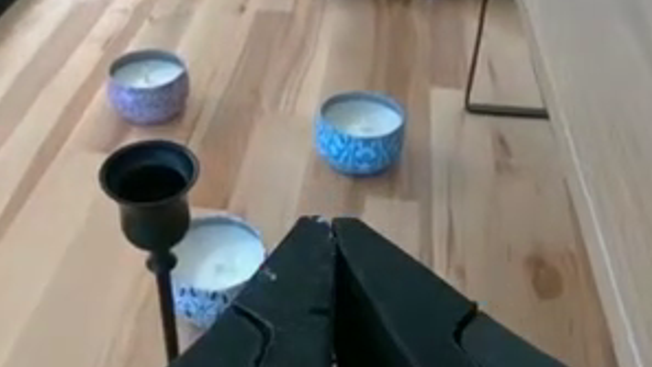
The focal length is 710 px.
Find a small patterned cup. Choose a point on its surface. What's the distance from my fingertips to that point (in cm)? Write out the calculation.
Where the fingertips would meet: at (329, 264), depth ≈ 11.0 cm
Small patterned cup: at (358, 115), depth ≈ 51.6 cm
Forward = object depth − fingertip depth = 51.6 − 11.0 = 40.6 cm
Right of the fingertips ≈ 5.9 cm
Down from the fingertips ≈ -3.7 cm
Distance = √(forward² + right² + down²) = √(40.6² + 5.9² + (-3.7)²) = 41.2 cm
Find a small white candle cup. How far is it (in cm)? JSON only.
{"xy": [218, 253], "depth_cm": 40.4}
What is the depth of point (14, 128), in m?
0.549
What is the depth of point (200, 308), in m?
0.383
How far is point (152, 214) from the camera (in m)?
0.229
